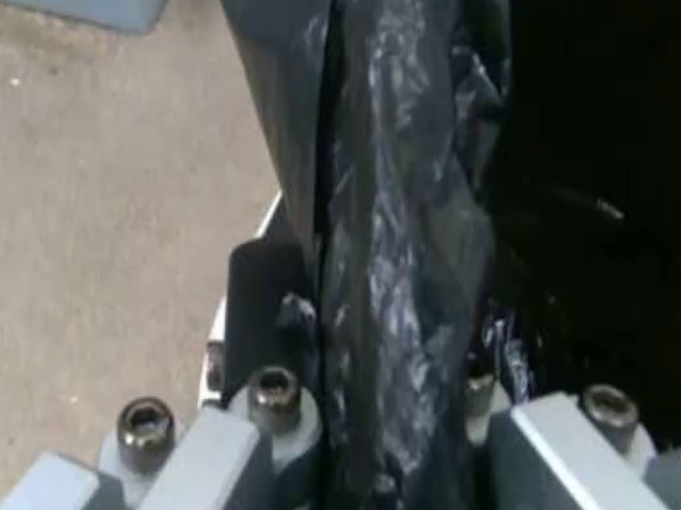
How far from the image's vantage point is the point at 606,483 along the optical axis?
89 millimetres

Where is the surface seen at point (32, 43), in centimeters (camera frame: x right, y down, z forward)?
(-24.9, -13.0, 48.5)

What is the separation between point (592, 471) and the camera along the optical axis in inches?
3.58

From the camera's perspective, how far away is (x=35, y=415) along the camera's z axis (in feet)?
1.242

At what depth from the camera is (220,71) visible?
492mm

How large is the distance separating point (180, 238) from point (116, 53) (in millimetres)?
142

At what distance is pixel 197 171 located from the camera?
0.458m

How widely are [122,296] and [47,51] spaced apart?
0.600 ft

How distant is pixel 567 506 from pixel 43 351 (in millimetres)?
379

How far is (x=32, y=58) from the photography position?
0.479 metres

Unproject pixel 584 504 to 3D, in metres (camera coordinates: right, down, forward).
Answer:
(0.030, 0.024, 0.086)

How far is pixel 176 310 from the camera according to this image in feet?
1.362

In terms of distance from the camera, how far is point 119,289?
417mm

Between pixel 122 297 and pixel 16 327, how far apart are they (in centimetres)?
7.2

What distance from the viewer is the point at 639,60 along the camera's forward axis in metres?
0.219

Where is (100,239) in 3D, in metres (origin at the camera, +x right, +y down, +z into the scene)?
(-0.169, -0.008, 0.429)

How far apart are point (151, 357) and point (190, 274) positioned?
0.051m

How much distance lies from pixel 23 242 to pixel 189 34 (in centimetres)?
18.2
